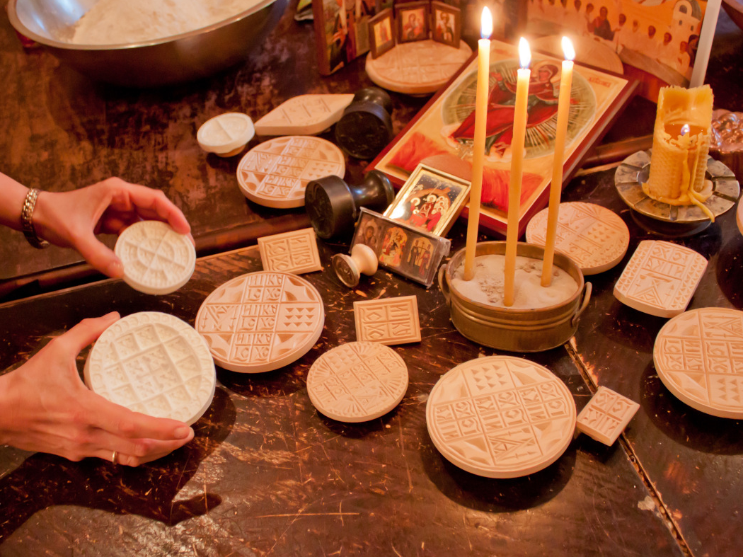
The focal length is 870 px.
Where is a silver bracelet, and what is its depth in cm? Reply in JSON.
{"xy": [29, 219], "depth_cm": 87.3}
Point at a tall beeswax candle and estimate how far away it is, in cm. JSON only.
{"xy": [680, 148], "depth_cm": 80.9}
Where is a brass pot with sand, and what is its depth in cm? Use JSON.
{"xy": [514, 319], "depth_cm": 74.1}
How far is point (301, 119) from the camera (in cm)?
104.9
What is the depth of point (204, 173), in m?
1.03
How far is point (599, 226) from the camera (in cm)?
85.8
